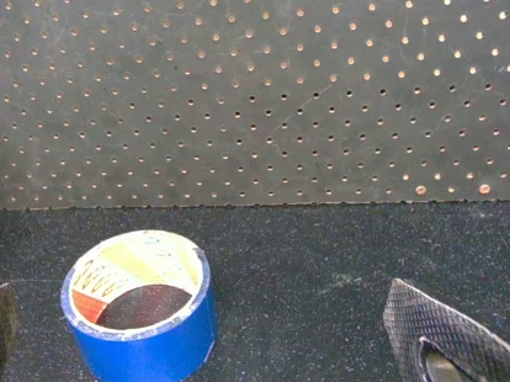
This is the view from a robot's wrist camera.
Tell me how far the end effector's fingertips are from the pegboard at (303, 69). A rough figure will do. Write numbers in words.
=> twenty-five centimetres
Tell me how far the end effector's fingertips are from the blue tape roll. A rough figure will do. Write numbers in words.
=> fourteen centimetres
